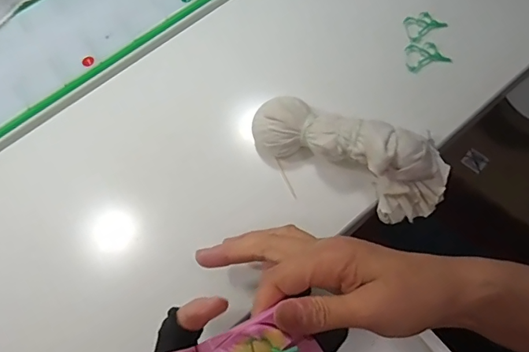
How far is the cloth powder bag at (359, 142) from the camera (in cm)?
35.7
